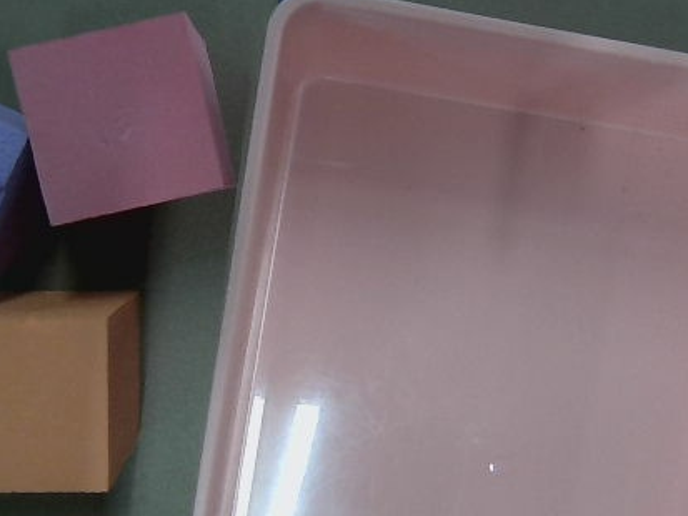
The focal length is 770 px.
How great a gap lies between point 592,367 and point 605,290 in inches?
1.30

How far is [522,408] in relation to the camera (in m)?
0.33

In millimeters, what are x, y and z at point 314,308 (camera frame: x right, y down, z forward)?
(-12, 21, 317)

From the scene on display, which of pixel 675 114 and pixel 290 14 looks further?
pixel 675 114

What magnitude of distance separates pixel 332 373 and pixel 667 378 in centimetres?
14.4

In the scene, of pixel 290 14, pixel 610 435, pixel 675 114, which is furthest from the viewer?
pixel 610 435

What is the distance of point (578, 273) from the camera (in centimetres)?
32.4

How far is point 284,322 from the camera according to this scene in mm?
317

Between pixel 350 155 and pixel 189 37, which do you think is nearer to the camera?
pixel 189 37

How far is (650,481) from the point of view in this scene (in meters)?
0.34

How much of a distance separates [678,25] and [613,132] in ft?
0.17

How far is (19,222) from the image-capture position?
279mm

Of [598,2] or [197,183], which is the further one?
[598,2]

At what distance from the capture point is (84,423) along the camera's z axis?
257 millimetres

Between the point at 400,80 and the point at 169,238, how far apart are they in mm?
112

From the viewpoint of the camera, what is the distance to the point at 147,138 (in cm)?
25.0

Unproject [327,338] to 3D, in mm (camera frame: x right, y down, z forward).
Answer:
(-7, 33, 318)

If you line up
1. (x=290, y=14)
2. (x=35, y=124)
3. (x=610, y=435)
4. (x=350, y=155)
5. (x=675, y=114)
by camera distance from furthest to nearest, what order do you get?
(x=610, y=435) → (x=350, y=155) → (x=675, y=114) → (x=35, y=124) → (x=290, y=14)

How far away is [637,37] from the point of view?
1.040 ft

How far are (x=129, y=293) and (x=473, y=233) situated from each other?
14.2cm

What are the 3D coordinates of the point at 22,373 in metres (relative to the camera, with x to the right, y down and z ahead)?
(-0.107, 0.038, 0.254)

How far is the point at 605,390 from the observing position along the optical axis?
1.082ft

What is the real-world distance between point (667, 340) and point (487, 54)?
0.16 meters
